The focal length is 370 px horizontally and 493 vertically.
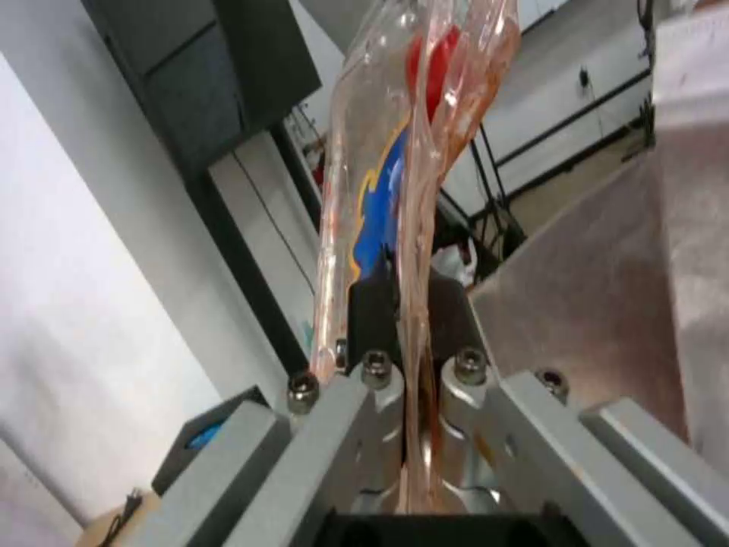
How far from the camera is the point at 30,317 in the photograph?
73.6 cm

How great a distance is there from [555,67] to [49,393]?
2784 millimetres

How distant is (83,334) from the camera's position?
29.27 inches

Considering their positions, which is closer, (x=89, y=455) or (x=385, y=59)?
(x=385, y=59)

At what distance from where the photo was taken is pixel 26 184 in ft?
2.07

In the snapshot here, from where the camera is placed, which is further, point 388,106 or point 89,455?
point 89,455

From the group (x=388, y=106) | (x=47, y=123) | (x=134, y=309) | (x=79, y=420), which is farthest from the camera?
(x=79, y=420)

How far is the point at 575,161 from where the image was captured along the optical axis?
102.02 inches

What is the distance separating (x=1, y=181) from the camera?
0.63 m

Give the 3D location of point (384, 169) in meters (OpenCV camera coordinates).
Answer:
(0.007, -0.029, 0.138)

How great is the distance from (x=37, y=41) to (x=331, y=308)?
2.541 feet

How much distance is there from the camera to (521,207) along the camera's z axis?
258.8 centimetres

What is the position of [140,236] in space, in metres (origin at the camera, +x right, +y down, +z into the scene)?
(-0.433, -0.051, 0.700)

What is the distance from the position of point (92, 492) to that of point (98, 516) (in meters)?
0.05

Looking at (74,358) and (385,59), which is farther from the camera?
(74,358)

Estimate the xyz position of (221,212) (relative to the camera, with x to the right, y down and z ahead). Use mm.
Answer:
(-310, -97, 788)

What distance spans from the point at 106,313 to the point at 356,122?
2.534 ft

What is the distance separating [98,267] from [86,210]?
85mm

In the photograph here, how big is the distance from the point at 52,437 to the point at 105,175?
0.54 meters

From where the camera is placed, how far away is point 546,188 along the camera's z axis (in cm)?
257.5

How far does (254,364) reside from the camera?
2.980 ft

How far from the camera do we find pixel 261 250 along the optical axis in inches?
40.84

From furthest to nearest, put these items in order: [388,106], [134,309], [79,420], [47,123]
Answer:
[79,420] > [134,309] > [47,123] > [388,106]
